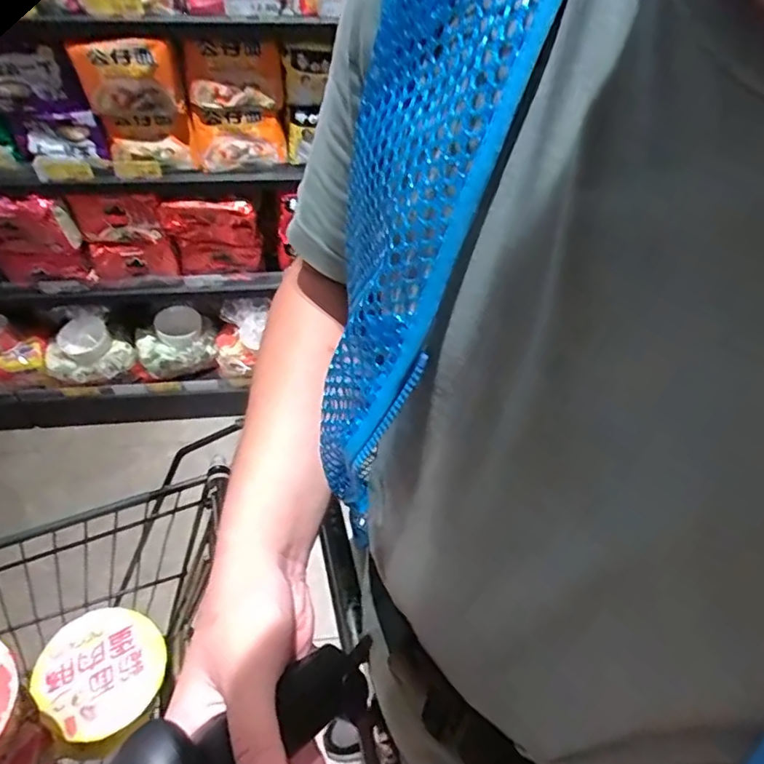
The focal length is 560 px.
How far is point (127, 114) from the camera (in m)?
0.97
